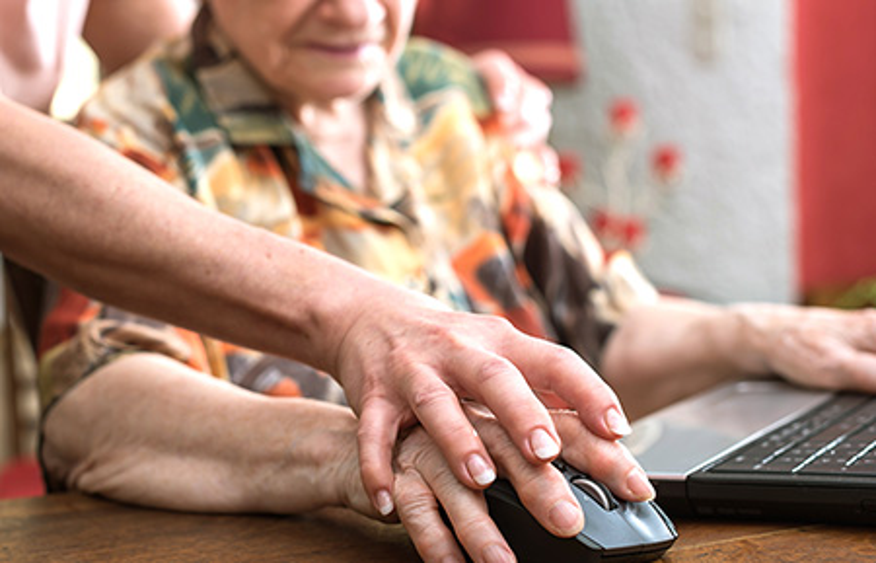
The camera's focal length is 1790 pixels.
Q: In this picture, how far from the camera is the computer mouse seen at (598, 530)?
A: about 33.2 in
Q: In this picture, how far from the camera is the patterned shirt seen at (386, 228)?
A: about 54.8 in
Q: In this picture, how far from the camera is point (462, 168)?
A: about 58.3 in
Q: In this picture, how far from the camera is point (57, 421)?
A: about 45.2 in
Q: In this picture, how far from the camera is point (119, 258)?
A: about 37.6 in
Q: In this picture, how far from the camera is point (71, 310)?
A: about 46.7 in
